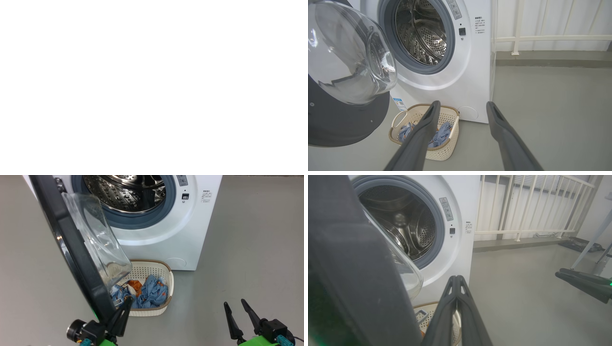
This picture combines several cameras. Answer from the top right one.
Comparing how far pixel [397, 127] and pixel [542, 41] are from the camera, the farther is pixel [542, 41].
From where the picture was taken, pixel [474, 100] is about 20.2 inches away.
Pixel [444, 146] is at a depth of 15.5 inches.
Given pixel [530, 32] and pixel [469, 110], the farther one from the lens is pixel [530, 32].
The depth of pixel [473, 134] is 22.0 inches.
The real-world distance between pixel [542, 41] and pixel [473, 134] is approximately 44.1 inches.
